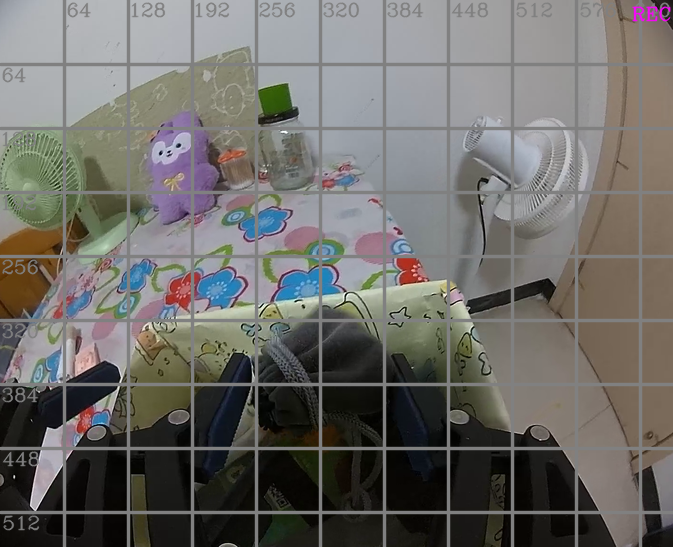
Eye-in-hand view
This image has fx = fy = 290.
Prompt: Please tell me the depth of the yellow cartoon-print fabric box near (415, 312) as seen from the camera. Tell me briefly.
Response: Roughly 16.4 cm.

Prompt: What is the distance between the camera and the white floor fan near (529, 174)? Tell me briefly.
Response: 48.1 cm from the camera.

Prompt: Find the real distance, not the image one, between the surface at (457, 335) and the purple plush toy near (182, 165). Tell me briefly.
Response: I'd say 51.3 cm.

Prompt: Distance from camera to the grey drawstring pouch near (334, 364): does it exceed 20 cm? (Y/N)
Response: N

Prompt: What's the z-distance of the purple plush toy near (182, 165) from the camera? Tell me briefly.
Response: Close to 45.0 cm.

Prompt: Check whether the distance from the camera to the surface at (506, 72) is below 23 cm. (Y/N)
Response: N

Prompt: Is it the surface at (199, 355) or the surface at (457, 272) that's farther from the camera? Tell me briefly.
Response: It would be the surface at (457, 272).

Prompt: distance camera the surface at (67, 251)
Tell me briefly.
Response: Maybe 58.6 cm.

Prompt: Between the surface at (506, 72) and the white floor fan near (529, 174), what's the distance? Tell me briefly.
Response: 29.7 cm

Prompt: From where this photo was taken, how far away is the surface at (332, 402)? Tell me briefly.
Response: The depth is 9.8 cm.

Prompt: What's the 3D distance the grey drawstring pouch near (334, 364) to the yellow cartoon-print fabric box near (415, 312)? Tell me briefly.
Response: Best guess: 7.5 cm.

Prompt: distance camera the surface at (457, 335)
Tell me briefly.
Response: Maybe 13.8 cm.

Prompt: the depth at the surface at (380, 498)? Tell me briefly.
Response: Roughly 11.8 cm from the viewpoint.

